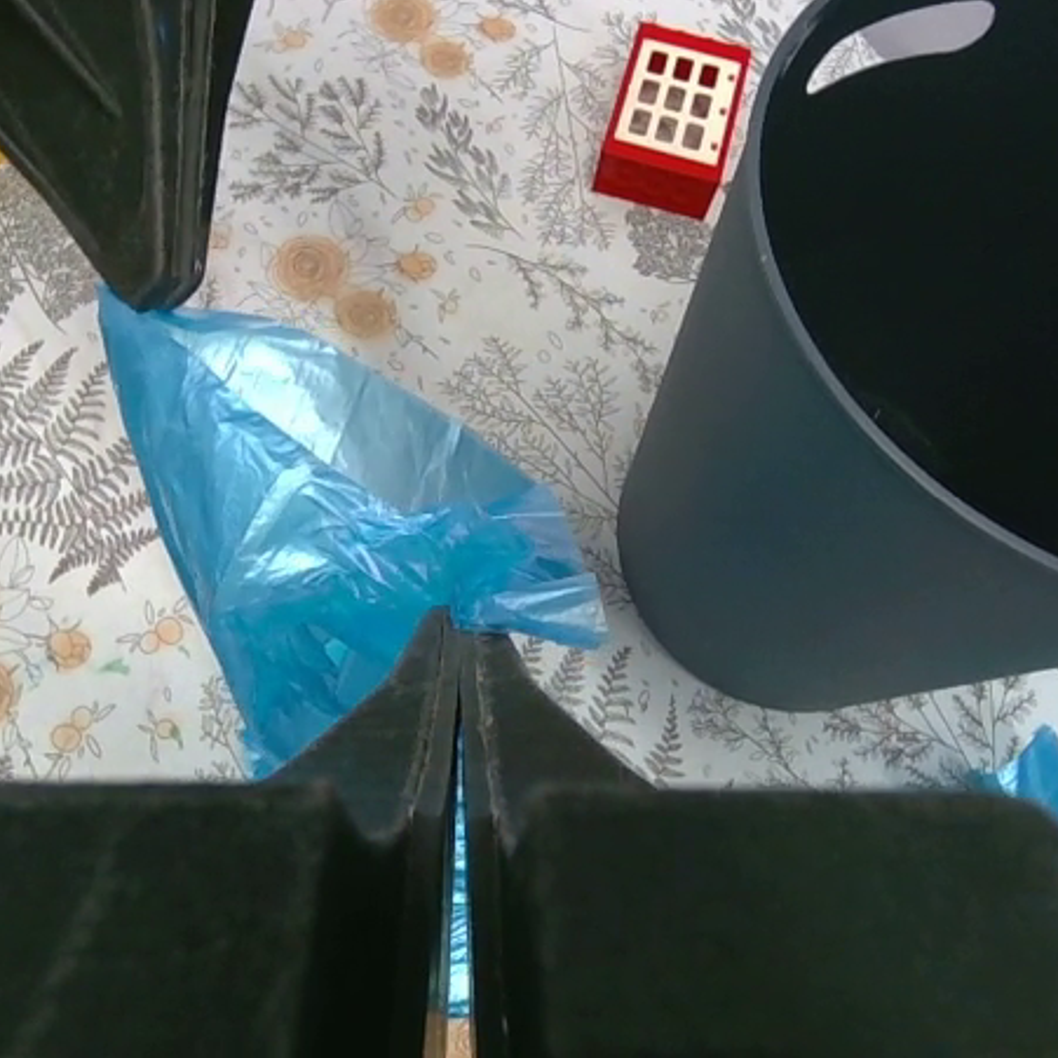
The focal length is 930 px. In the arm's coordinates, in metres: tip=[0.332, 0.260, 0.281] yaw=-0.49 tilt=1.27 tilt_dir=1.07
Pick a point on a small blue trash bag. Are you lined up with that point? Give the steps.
Small blue trash bag: pixel (1040, 777)
Spot straight below the gripper: (436, 791)
Gap right in the image ≈ 0.249 m
Gap up in the image ≈ 0.005 m
Image right, in the arm's axes = (cos(yaw), sin(yaw)) = (cos(-0.49), sin(-0.49)) = (0.882, -0.471)
Image up, in the arm's axes = (-sin(yaw), cos(yaw)) = (0.471, 0.882)
Move = gap right · image right + gap up · image up = 0.249 · (0.882, -0.471) + 0.005 · (0.471, 0.882) = (0.222, -0.113) m
New position = tip + move = (0.332, 0.260) + (0.222, -0.113) = (0.554, 0.147) m
Distance to move = √(0.222² + (-0.113)²) = 0.249 m
Lined up (within 0.02 m)? 0.249 ≥ 0.02, so no
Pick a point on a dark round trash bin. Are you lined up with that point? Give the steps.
Dark round trash bin: pixel (1035, 170)
Spot straight below the gripper: (436, 791)
Gap right in the image ≈ 0.194 m
Gap up in the image ≈ 0.184 m
Image right, in the arm's axes = (cos(yaw), sin(yaw)) = (cos(-0.49), sin(-0.49)) = (0.882, -0.471)
Image up, in the arm's axes = (-sin(yaw), cos(yaw)) = (0.471, 0.882)
Move = gap right · image right + gap up · image up = 0.194 · (0.882, -0.471) + 0.184 · (0.471, 0.882) = (0.258, 0.071) m
New position = tip + move = (0.332, 0.260) + (0.258, 0.071) = (0.590, 0.331) m
Distance to move = √(0.258² + 0.071²) = 0.268 m
Lined up (within 0.02 m)? 0.268 ≥ 0.02, so no
